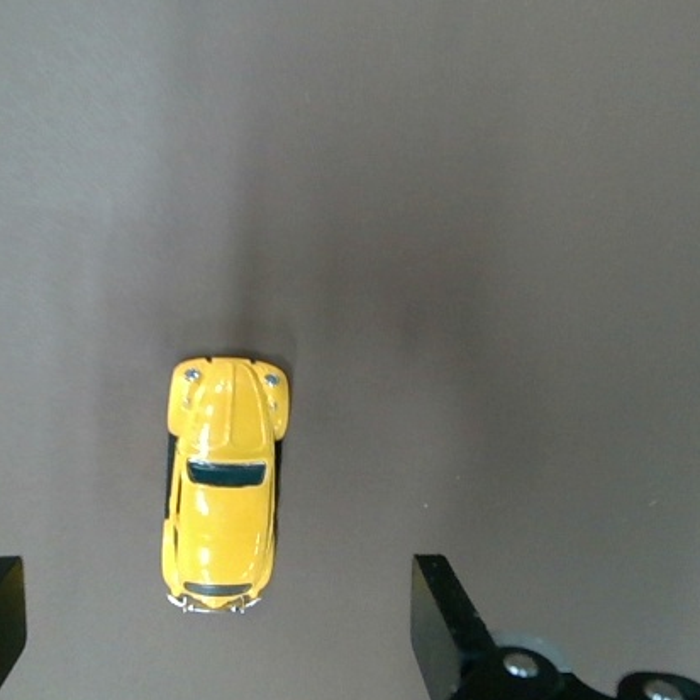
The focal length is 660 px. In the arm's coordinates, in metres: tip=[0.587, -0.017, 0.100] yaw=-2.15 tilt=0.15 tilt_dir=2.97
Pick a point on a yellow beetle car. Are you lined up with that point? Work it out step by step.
Yellow beetle car: at (227, 421)
Spot straight below the gripper: (220, 438)
Offset right in the picture ≈ 0.003 m
Offset up in the picture ≈ 0.005 m
Picture right, in the arm's axes = (cos(yaw), sin(yaw)) = (cos(-2.15), sin(-2.15)) = (-0.547, -0.837)
Picture up, in the arm's axes = (-sin(yaw), cos(yaw)) = (0.837, -0.547)
Move = offset right · picture right + offset up · picture up = 0.003 · (-0.547, -0.837) + 0.005 · (0.837, -0.547) = (0.003, -0.005) m
New position = tip + move = (0.587, -0.017) + (0.003, -0.005) = (0.590, -0.022) m
Distance to move = √(0.003² + (-0.005)²) = 0.006 m
Lined up (within 0.02 m)? 0.006 < 0.02, so yes
